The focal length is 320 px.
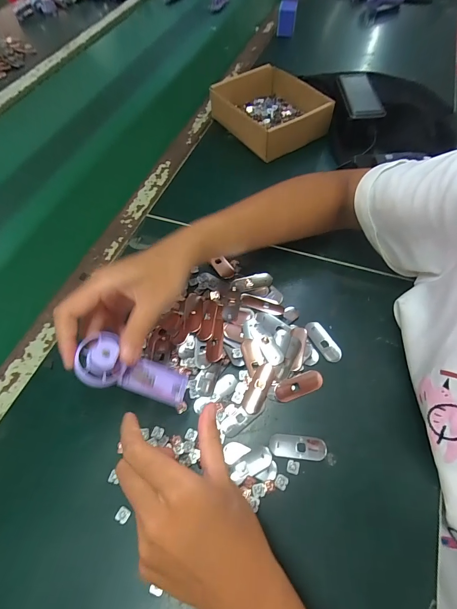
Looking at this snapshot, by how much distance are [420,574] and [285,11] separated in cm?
100.7

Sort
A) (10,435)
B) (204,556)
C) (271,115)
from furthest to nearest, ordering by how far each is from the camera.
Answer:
1. (271,115)
2. (10,435)
3. (204,556)

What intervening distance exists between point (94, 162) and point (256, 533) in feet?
3.18

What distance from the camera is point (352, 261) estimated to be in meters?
0.40

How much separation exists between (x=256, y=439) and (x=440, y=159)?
0.966ft

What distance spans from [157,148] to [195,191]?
24.06 inches

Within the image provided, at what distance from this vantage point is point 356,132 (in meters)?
0.50

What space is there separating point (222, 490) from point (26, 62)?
1004 mm

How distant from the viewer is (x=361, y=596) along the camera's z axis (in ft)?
0.76

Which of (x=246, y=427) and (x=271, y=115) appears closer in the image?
(x=246, y=427)

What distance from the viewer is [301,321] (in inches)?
14.08

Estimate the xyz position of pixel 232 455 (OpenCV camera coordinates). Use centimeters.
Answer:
(0.4, 13.5, 28.8)

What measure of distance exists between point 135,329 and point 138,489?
114 millimetres

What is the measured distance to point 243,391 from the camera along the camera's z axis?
0.32 m

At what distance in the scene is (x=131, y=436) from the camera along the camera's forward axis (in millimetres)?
226

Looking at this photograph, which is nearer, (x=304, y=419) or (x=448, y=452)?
(x=448, y=452)

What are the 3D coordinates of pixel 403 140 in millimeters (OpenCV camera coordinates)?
(285, -267, 522)

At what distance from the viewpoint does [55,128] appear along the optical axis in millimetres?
780

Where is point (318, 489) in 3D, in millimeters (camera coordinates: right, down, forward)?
(77, 157, 273)

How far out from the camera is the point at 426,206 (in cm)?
27.5

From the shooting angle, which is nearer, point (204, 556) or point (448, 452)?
point (204, 556)

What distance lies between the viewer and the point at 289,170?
20.09 inches

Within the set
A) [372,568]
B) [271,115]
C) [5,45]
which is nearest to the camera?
[372,568]
